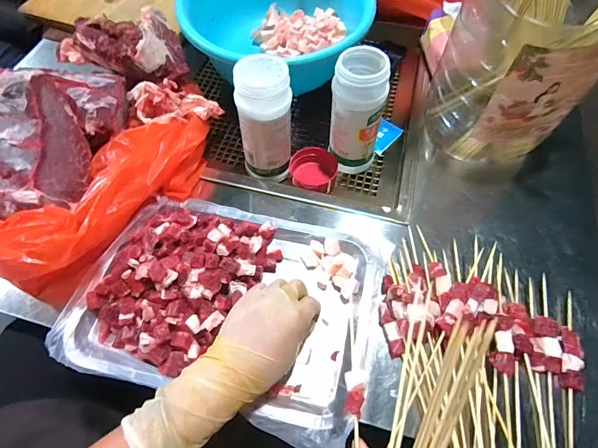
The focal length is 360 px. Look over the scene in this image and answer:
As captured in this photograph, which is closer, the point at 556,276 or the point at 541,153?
the point at 556,276

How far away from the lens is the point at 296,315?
0.312 metres

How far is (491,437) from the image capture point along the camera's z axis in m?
0.321

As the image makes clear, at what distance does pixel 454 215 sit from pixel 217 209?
29.8 cm

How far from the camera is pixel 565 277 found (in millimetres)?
409

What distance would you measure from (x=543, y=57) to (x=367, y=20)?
0.263 metres

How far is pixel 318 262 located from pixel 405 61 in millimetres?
431

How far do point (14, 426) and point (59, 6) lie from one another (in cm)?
65.9

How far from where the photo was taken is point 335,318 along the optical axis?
38.6 centimetres

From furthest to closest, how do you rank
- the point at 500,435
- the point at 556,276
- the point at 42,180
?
the point at 556,276
the point at 42,180
the point at 500,435

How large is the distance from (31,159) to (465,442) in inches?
20.07

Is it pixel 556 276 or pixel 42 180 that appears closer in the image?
pixel 42 180

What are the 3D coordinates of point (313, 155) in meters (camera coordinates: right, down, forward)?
(0.020, -0.095, 0.488)

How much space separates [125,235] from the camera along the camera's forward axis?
0.416 meters

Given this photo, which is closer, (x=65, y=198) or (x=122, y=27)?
(x=65, y=198)

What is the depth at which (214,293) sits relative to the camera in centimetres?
36.8

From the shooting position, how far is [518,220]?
0.442m

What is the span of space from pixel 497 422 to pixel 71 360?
411mm

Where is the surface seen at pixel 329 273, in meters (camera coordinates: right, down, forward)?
(0.035, 0.056, 0.398)

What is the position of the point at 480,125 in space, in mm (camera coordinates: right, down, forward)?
(214, -117, 419)

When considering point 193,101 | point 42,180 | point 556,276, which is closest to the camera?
point 42,180

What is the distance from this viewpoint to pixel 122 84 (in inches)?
19.13

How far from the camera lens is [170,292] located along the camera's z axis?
35.7 cm
